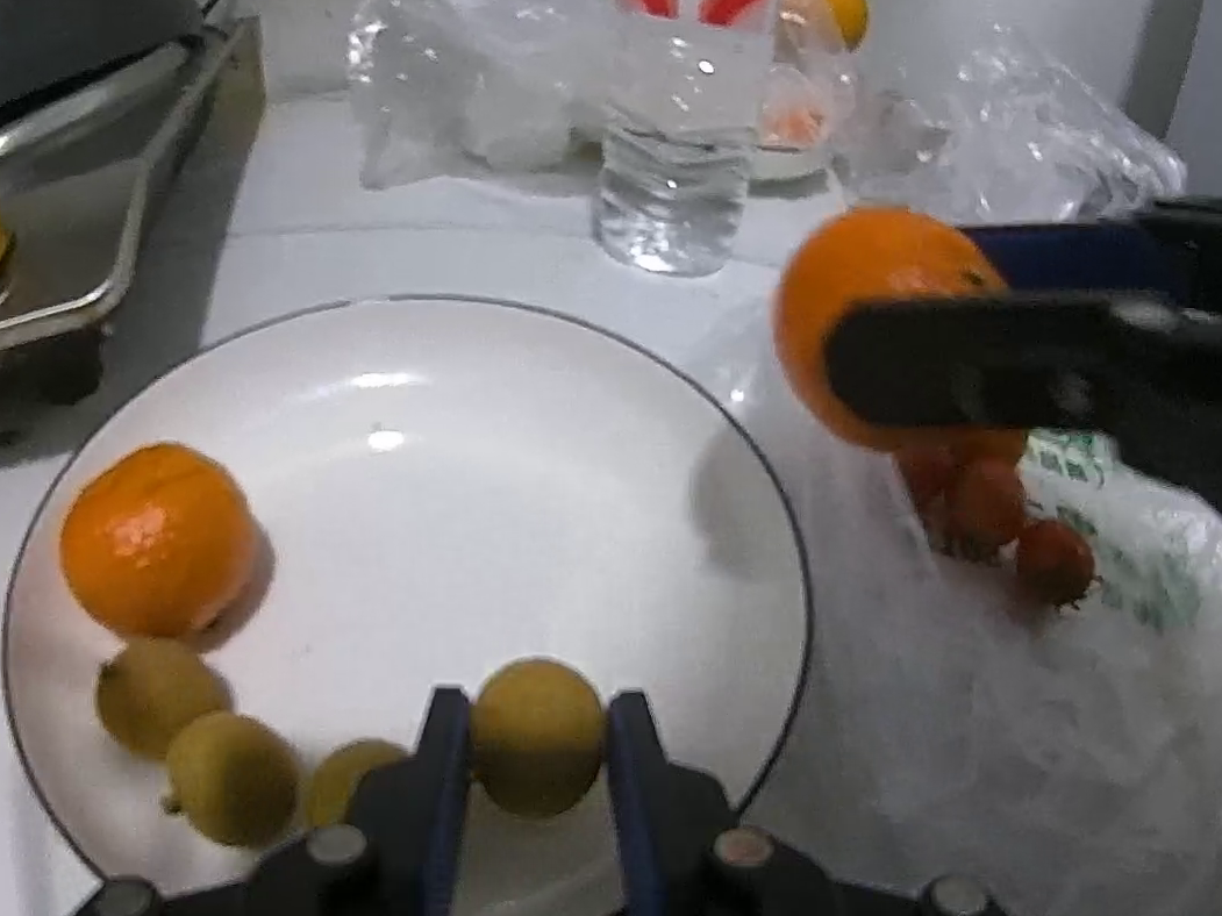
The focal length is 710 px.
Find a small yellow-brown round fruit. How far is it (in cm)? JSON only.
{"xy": [535, 710], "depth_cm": 11.2}
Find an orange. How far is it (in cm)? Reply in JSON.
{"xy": [161, 543], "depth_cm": 12.6}
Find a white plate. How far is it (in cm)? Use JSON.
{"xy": [477, 485], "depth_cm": 18.8}
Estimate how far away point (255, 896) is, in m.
0.066
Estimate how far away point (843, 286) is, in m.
0.099
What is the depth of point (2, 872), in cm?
11.5
